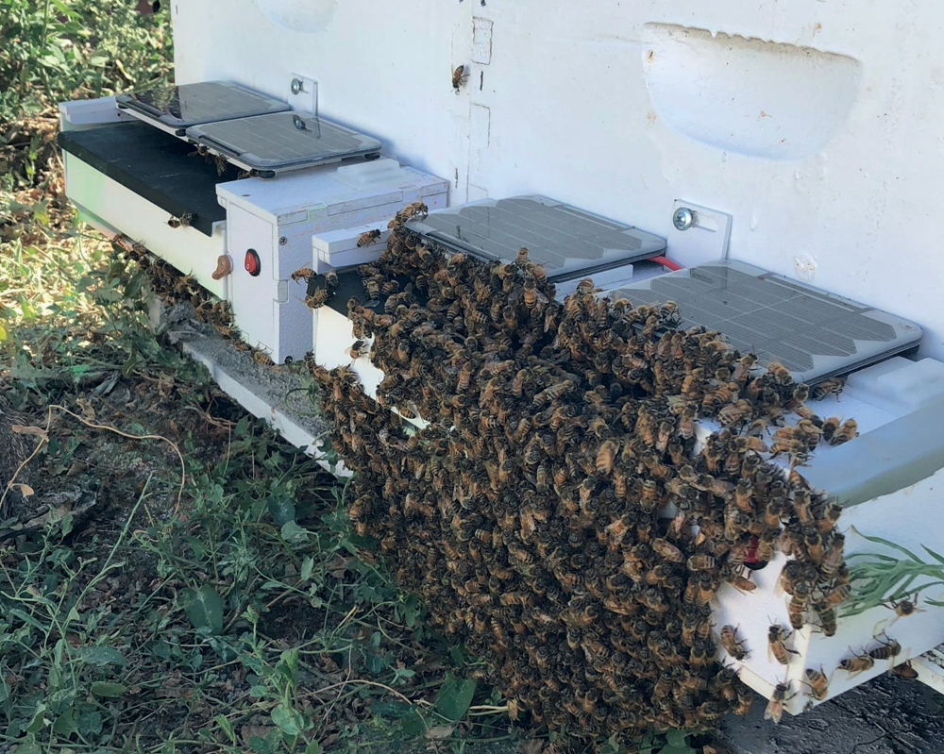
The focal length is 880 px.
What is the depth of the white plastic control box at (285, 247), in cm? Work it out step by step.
Opposite edges: (218, 198), (448, 198)
Real span ≈ 16.1 cm
Apparent span = 448 - 218 = 230 px
Depth = focal length * real span / apparent span = 880 * 16.1 / 230 = 61.6 cm
